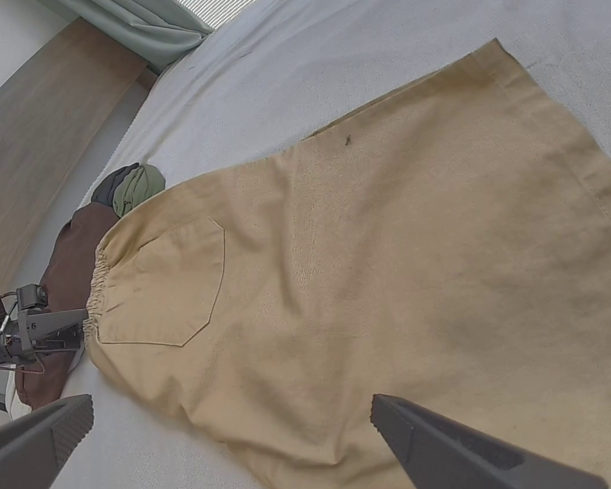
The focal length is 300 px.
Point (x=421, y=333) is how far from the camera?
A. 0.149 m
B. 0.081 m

A

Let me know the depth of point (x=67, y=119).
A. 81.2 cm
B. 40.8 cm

A

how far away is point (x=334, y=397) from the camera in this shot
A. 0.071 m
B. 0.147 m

B

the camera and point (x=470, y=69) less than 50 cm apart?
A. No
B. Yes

B

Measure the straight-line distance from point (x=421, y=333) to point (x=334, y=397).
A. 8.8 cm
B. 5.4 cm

B

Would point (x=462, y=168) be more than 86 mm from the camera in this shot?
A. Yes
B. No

A

